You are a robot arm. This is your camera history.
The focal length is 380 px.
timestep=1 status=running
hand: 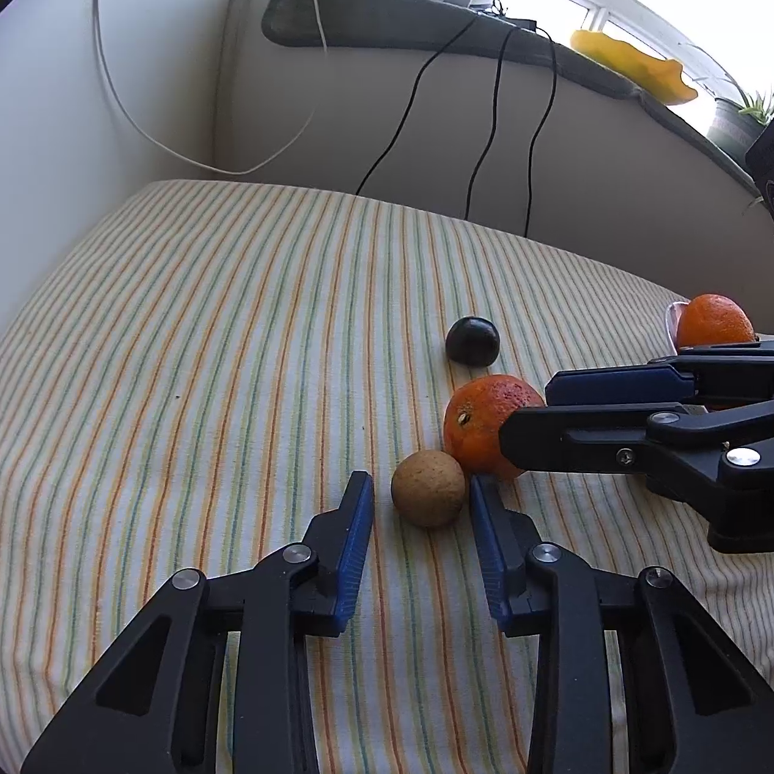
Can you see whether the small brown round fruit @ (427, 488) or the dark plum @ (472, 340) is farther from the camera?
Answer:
the dark plum
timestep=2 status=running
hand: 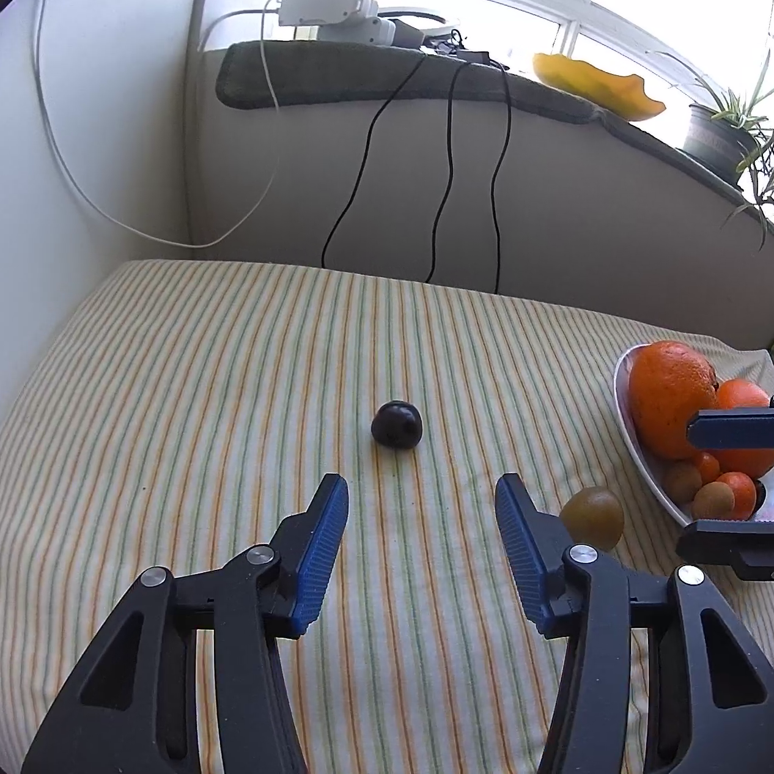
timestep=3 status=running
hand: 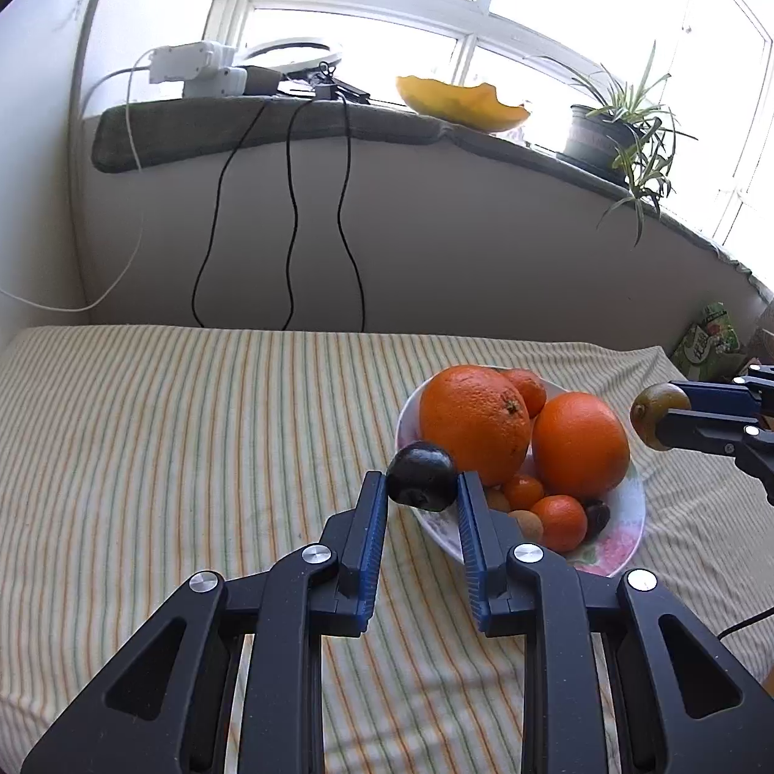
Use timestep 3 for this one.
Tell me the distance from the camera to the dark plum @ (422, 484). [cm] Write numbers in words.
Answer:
eleven centimetres
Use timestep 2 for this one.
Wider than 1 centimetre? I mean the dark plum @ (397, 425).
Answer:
yes
